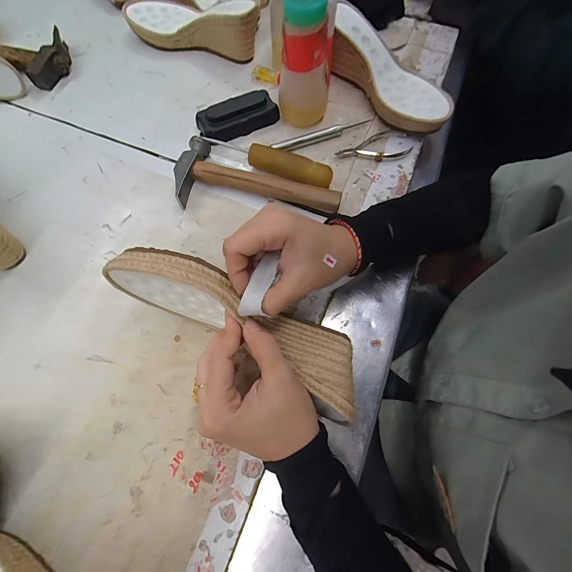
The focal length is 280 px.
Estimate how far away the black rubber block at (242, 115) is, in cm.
37.1
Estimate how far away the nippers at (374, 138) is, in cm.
36.3
